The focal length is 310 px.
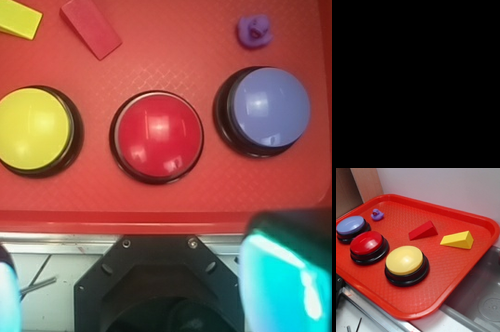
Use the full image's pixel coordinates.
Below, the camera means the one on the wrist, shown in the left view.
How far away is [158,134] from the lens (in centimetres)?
26.1

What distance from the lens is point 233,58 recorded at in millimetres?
303

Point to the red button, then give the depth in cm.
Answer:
(156, 135), 26.1 cm

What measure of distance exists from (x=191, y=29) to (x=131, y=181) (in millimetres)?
161

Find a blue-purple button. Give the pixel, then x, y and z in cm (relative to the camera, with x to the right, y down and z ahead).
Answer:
[266, 106], at (8.6, -5.1, 26.7)

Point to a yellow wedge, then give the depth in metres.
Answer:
[7, 13], 0.265 metres

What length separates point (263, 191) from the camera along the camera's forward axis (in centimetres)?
30.4

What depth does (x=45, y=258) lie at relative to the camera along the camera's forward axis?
0.281 metres

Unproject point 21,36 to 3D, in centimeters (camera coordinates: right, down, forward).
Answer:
(-14.0, -12.5, 27.6)

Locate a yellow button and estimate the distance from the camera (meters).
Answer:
[30, 128], 0.244 meters

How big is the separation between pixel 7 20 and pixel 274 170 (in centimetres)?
29.4

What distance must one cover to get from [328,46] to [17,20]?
31.0 centimetres

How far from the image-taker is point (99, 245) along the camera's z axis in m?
0.287

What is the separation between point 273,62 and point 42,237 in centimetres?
28.2

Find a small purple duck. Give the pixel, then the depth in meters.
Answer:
(256, 32), 0.290 meters

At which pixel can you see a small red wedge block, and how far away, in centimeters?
(91, 25), 27.3 centimeters

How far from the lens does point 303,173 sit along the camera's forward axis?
0.309 meters

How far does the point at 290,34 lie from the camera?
1.019 feet

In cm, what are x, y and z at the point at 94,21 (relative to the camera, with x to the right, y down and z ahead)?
(-6.6, -13.5, 27.3)

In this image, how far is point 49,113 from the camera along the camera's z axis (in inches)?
9.74
